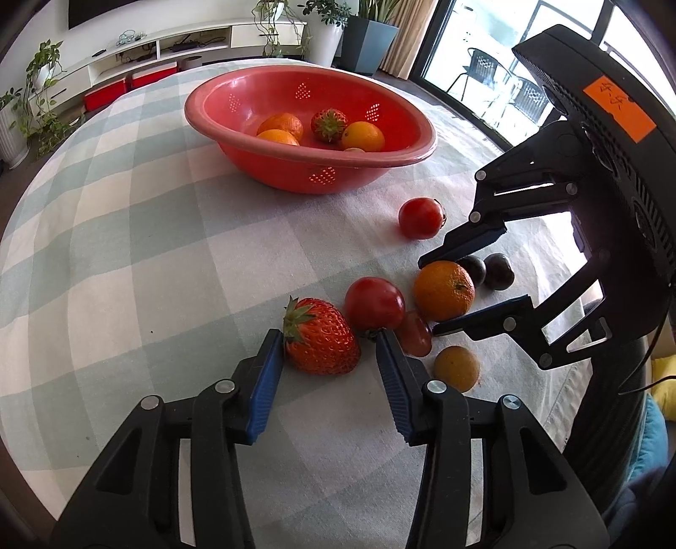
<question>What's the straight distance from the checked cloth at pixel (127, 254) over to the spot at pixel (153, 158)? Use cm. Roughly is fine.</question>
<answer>Close to 11 cm.</answer>
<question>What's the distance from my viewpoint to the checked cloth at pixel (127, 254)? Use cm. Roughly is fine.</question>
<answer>I'd say 14 cm.</answer>
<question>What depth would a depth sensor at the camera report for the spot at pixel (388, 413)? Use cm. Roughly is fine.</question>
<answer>Roughly 12 cm from the viewpoint.</answer>
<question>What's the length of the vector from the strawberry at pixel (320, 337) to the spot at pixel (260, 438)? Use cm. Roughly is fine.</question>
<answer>Best guess: 6 cm.</answer>
